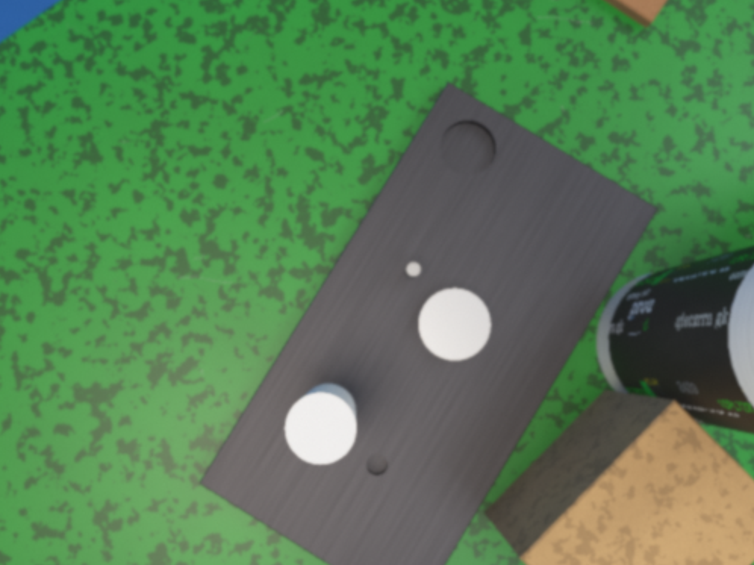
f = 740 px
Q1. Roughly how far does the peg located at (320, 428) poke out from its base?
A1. About 7 cm.

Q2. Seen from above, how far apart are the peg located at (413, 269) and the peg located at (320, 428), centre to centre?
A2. About 7 cm.

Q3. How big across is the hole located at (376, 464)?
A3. About 1 cm.

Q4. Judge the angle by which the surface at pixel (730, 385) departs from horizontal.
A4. About 90 deg.

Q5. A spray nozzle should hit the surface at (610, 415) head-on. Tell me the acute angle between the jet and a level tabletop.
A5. About 0 deg.

